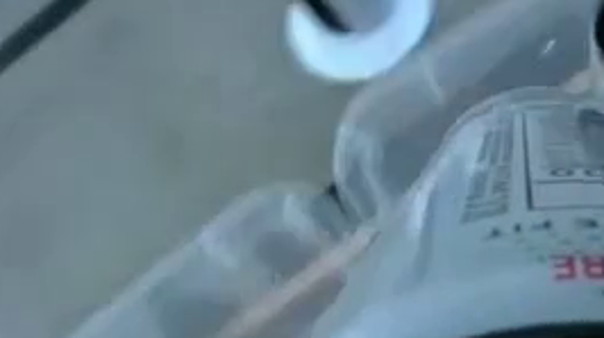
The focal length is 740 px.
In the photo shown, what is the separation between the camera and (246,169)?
1.35 m

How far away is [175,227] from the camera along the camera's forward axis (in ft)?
4.52

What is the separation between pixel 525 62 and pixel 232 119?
982 mm

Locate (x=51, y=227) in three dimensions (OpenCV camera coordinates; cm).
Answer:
(-46.2, 11.7, 149.0)

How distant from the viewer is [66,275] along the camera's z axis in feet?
4.74

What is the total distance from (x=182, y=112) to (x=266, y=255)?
100.3cm

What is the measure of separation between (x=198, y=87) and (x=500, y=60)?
104.1cm

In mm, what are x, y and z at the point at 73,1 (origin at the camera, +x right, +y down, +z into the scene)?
(-449, -334, 1648)

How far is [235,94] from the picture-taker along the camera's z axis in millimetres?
1407

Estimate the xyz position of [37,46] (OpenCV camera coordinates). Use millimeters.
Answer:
(-521, -241, 1647)

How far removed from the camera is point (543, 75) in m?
0.44

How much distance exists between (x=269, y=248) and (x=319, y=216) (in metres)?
0.04

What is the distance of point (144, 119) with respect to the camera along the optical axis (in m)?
1.48

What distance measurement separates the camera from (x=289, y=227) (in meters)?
0.47

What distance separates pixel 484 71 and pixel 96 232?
1116 mm

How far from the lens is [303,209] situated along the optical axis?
47.5cm

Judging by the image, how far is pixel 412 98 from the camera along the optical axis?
1.547 ft
